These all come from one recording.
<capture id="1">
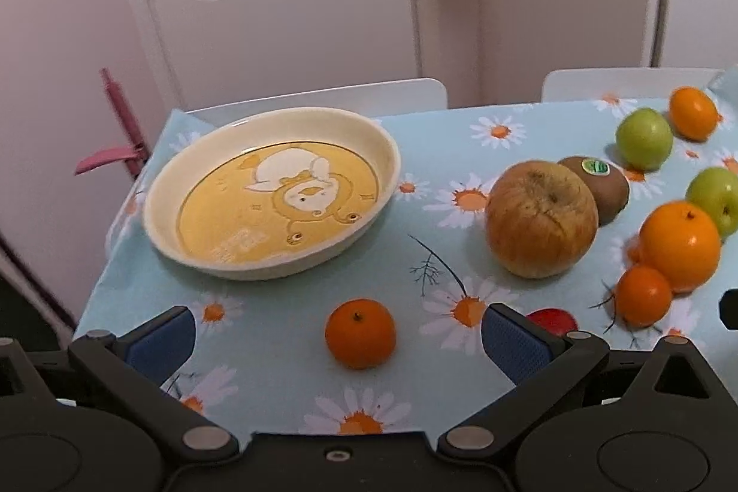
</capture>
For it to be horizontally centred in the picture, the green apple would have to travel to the left.
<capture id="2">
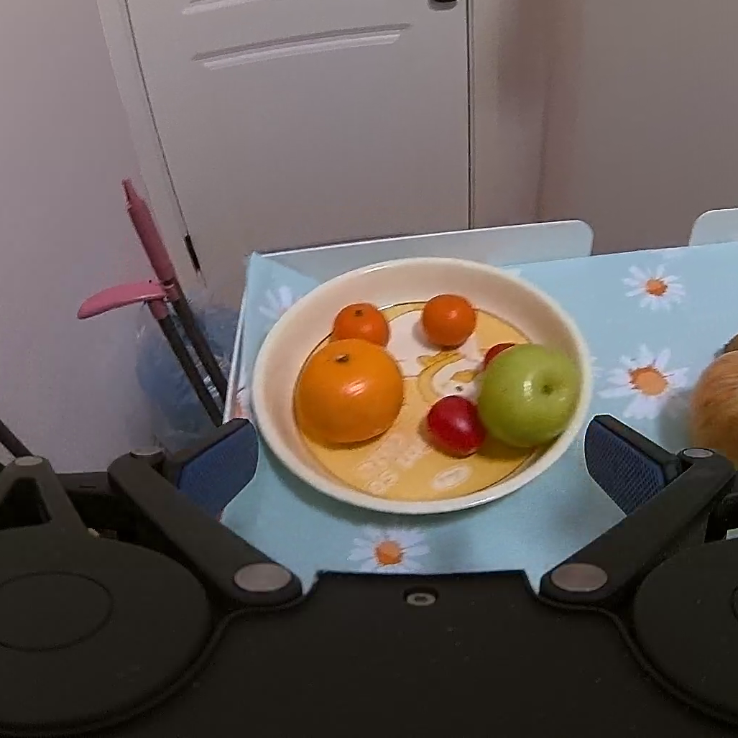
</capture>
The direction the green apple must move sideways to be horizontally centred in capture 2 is left.
